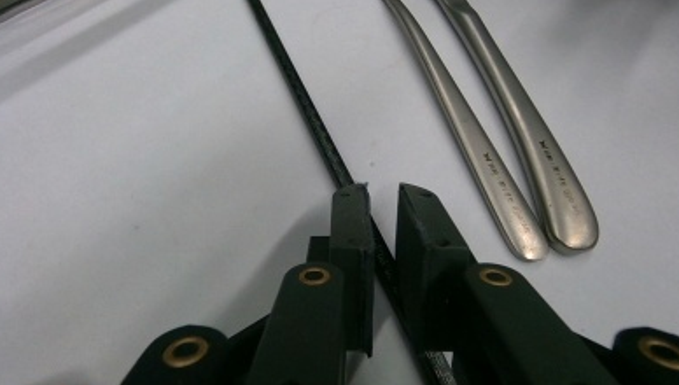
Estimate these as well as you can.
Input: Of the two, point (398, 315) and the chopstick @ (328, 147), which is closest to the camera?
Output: Should be point (398, 315).
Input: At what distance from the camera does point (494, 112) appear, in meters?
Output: It's roughly 0.146 meters from the lens.
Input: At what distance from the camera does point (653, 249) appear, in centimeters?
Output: Roughly 12.7 centimeters.
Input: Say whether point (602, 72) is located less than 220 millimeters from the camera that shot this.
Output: yes
